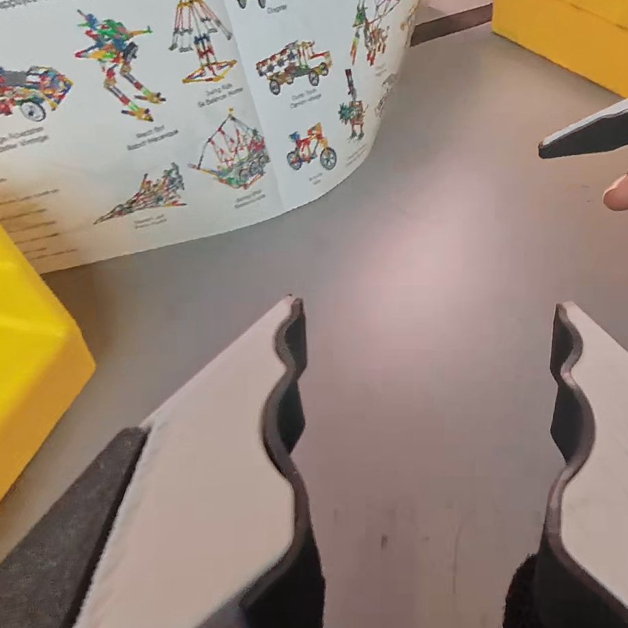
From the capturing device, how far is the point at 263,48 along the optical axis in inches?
12.00

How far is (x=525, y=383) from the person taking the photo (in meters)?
0.250

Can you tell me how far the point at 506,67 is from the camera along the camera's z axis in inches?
19.18

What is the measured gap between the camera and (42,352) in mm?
216

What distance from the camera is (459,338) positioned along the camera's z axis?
0.273 metres

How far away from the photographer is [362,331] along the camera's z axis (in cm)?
28.1

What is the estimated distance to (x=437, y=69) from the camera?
482 mm

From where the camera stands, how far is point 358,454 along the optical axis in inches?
9.18

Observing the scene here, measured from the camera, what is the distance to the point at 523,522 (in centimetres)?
20.3
